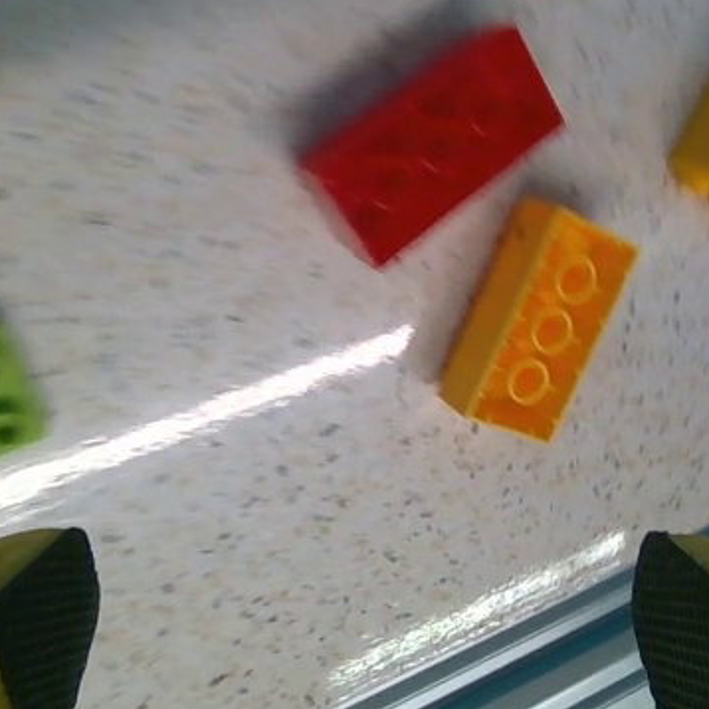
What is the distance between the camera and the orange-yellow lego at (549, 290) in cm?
~21.5 centimeters.

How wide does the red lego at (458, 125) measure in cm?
~3.2 centimeters.

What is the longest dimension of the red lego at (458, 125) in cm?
~6.3 centimeters.

